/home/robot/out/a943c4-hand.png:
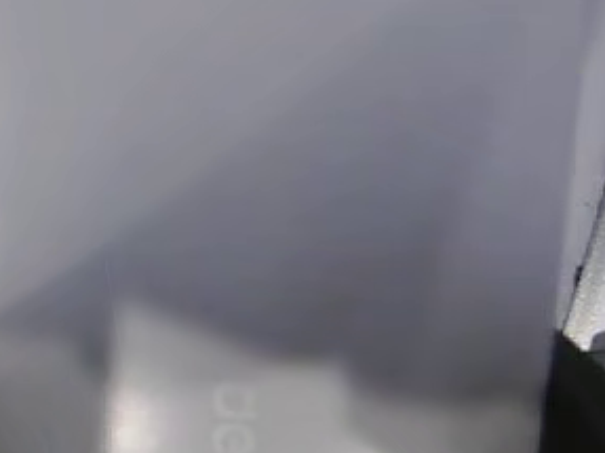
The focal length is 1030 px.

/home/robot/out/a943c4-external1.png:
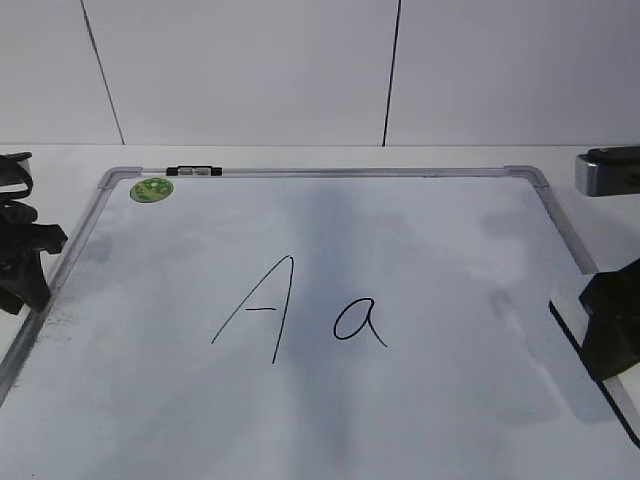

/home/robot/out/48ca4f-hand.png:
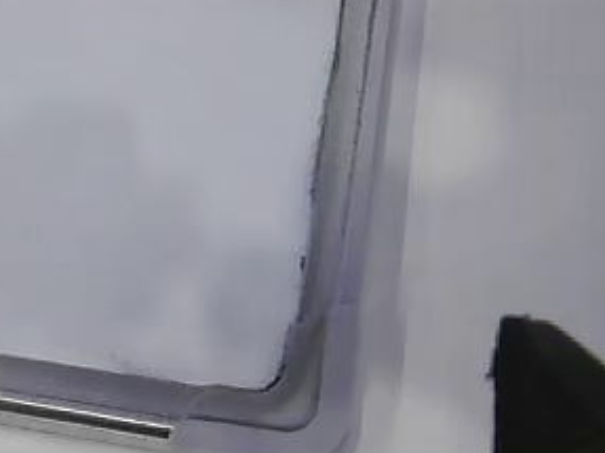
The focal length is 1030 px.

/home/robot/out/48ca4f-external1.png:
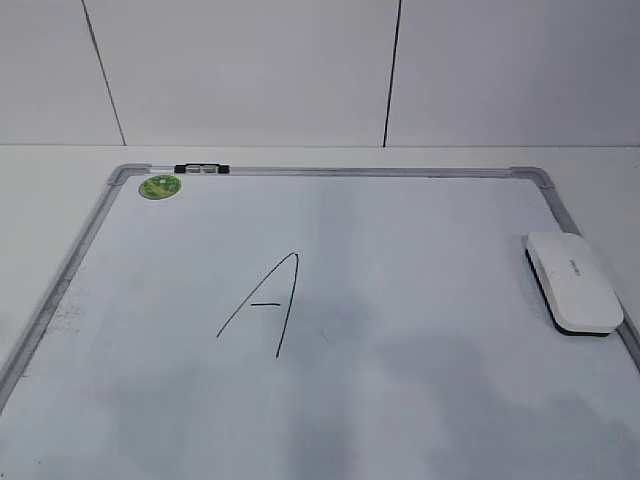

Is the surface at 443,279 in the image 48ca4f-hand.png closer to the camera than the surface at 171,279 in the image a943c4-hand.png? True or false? false
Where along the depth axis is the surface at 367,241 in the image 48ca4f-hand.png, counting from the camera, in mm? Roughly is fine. 317 mm
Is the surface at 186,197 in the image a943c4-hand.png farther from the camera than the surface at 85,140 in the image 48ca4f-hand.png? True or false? false
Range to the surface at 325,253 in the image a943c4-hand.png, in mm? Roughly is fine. 97 mm
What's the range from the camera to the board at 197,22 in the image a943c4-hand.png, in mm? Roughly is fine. 89 mm
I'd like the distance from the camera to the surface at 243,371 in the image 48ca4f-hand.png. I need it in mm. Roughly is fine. 294 mm
